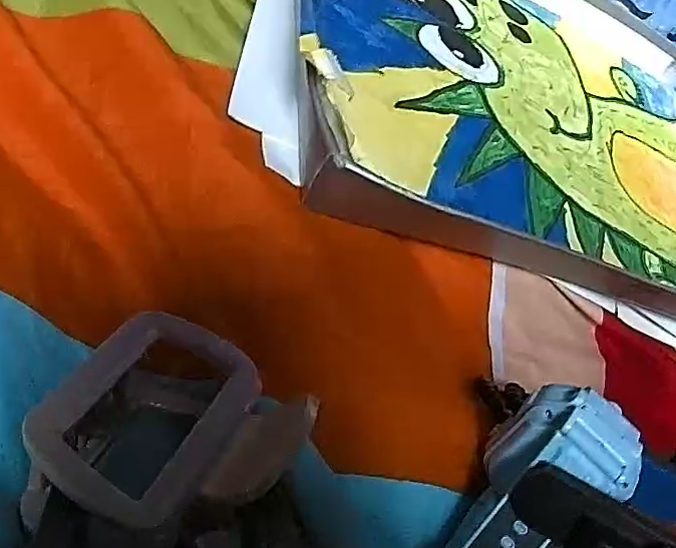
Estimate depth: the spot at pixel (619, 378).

The distance between the lens and the spot at pixel (619, 378) is 31cm.

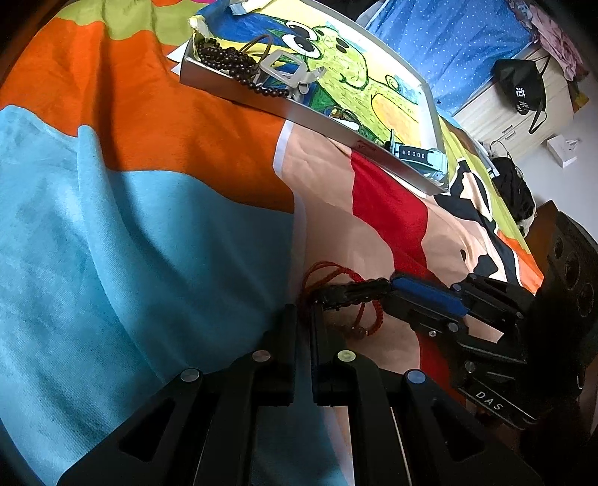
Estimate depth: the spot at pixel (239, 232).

The distance between the lens and the spot at pixel (239, 232) is 11cm.

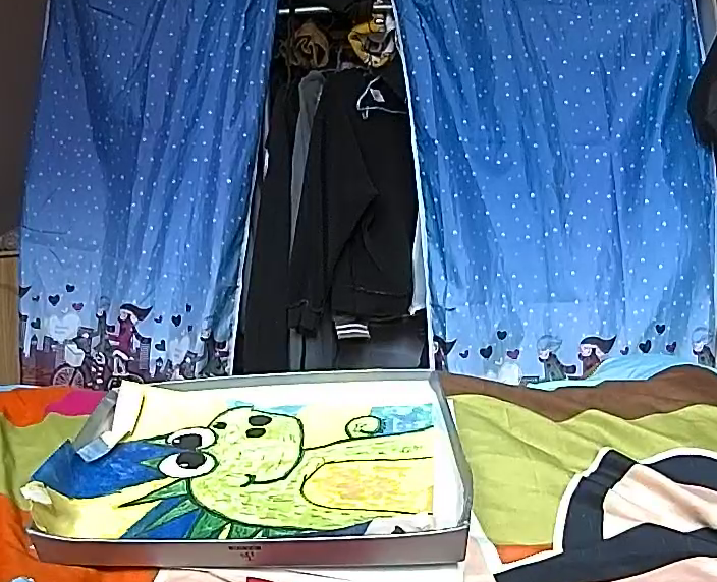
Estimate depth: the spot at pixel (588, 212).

The distance between the lens and the spot at pixel (588, 212) is 128cm.

